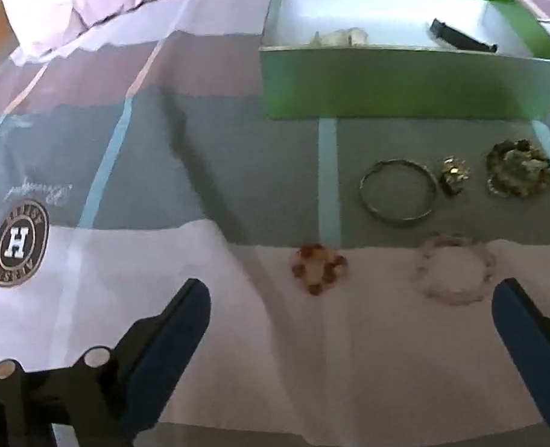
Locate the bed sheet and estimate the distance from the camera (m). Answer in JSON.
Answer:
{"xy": [49, 134], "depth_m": 0.337}

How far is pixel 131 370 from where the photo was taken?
76mm

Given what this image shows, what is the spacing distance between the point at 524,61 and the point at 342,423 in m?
0.295

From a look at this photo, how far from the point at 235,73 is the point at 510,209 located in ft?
0.939

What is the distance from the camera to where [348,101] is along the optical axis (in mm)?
287

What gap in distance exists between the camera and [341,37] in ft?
1.112

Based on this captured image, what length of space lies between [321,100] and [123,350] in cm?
25.5

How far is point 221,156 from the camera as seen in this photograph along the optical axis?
294 millimetres

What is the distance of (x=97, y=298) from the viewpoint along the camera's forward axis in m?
0.236

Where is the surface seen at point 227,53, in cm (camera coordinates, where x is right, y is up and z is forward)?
(-5.8, 18.4, 37.7)

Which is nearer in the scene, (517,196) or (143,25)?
(517,196)

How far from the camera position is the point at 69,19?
416 mm

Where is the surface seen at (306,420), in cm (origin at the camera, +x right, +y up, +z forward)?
(1.2, -10.9, 18.4)

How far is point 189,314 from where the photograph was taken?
10.6 centimetres

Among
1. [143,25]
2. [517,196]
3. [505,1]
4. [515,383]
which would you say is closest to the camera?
[515,383]

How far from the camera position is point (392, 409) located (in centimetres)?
18.1

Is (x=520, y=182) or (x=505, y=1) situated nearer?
(x=520, y=182)

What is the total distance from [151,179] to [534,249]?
29.6cm
